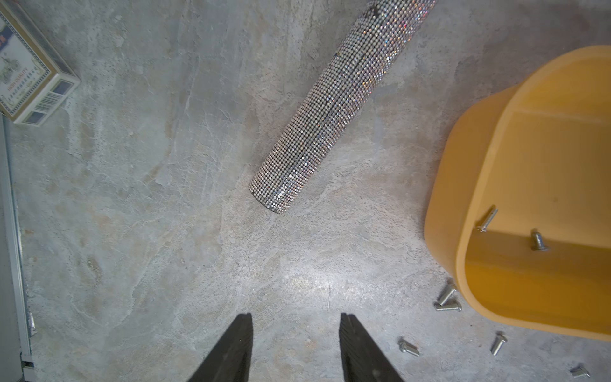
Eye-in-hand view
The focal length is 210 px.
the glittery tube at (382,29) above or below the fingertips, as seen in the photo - Above
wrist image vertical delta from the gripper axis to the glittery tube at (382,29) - Up: 11.7 centimetres
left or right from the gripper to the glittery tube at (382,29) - Right
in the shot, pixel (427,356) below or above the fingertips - Below
